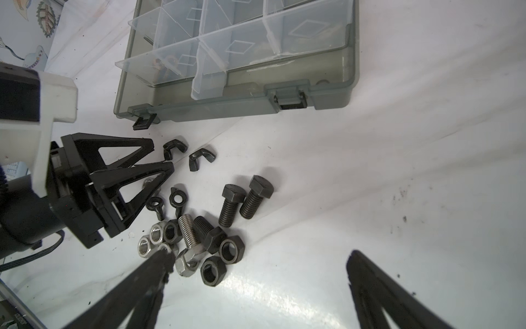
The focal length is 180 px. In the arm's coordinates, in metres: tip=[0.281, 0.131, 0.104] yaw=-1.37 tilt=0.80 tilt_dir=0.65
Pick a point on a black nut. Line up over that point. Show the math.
Black nut: pixel (212, 267)
Spot straight below the gripper: (293, 233)
Gap right in the picture: about -0.093 m
Gap up in the picture: about -0.038 m
Picture right, in the arm's axes = (cos(yaw), sin(yaw)) = (cos(-1.37), sin(-1.37)) = (0.199, -0.980)
Picture up, in the arm's axes = (-sin(yaw), cos(yaw)) = (0.980, 0.199)
Move = gap right * picture right + gap up * picture up = -0.093 * (0.199, -0.980) + (-0.038) * (0.980, 0.199) = (-0.056, 0.084) m
Target = tip + move = (0.281, 0.131) + (-0.056, 0.084) = (0.225, 0.215) m
Distance to move = sqrt((-0.056)^2 + 0.084^2) = 0.101 m
Already lined up (within 0.02 m)? 0.101 >= 0.02, so no
